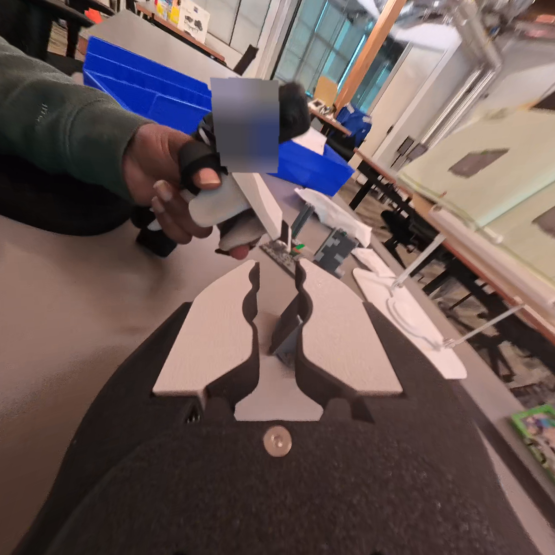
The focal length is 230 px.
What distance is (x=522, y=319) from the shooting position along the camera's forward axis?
129.3 centimetres

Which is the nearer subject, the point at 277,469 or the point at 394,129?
the point at 277,469

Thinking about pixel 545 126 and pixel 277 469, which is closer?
pixel 277 469

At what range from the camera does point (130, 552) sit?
3.7 centimetres

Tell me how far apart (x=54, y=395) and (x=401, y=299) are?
51.6 cm

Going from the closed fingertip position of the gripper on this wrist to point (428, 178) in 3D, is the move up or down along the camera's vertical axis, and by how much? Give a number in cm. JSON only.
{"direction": "up", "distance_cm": 16.5}

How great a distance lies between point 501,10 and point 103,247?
5.364m

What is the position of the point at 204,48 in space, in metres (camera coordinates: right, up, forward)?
(-0.671, 2.107, 2.142)

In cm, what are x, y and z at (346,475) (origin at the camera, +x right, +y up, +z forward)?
(1.3, -3.8, 4.5)

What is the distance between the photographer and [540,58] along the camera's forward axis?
3.379m

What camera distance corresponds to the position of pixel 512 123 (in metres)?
0.357

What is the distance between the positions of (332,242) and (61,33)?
4.022m

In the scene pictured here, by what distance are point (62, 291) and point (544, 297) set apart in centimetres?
49.3

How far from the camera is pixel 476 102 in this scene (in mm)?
4055

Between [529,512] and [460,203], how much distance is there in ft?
1.273

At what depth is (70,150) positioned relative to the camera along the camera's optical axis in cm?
20.1

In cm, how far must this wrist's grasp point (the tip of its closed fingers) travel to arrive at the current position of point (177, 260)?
17.9

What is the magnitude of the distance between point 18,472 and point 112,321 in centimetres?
10.0

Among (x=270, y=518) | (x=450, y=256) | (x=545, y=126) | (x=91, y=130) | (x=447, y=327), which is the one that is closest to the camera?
(x=270, y=518)

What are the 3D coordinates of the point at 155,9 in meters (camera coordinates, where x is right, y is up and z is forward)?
(-1.057, 2.332, 2.026)

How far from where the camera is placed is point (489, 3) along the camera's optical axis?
120.06 inches

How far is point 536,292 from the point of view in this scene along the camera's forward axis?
0.900ft

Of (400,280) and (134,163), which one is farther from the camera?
(400,280)

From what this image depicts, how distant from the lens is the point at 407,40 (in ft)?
14.914

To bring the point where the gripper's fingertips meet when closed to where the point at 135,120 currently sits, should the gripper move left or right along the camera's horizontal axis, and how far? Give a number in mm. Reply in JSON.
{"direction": "left", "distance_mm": 121}

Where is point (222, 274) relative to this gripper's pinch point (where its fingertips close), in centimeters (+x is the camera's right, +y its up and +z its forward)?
(-7.1, -0.4, 15.3)

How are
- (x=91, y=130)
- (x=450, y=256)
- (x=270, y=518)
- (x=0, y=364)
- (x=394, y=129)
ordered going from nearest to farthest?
(x=270, y=518)
(x=0, y=364)
(x=91, y=130)
(x=450, y=256)
(x=394, y=129)
